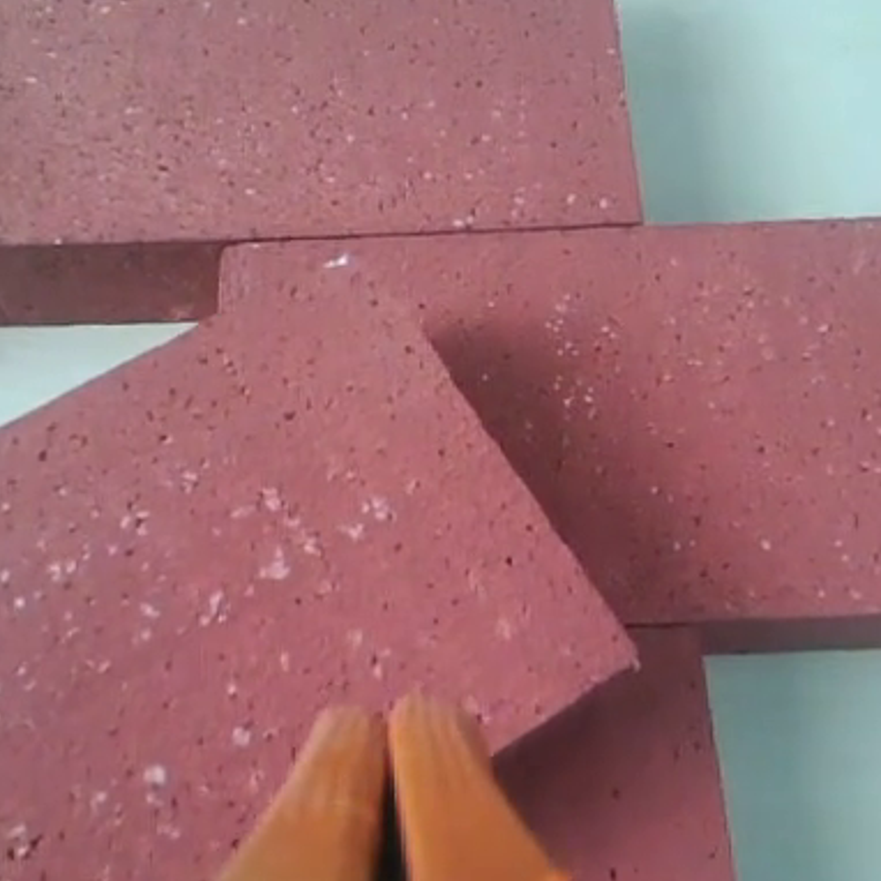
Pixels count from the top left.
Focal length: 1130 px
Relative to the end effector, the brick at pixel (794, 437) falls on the right.
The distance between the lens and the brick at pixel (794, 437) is 31 centimetres.
